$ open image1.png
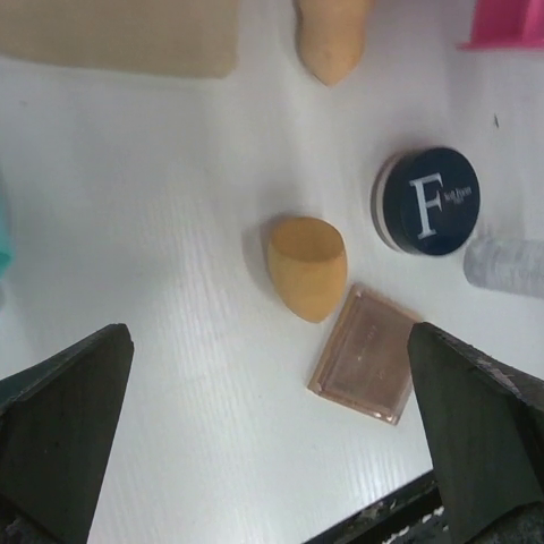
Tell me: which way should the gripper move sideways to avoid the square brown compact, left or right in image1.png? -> Left.
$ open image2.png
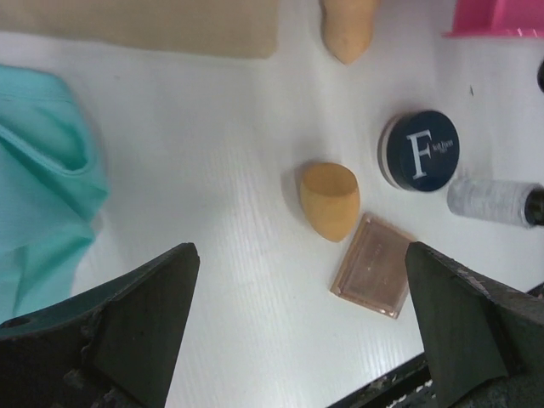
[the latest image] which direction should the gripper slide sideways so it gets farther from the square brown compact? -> Left.
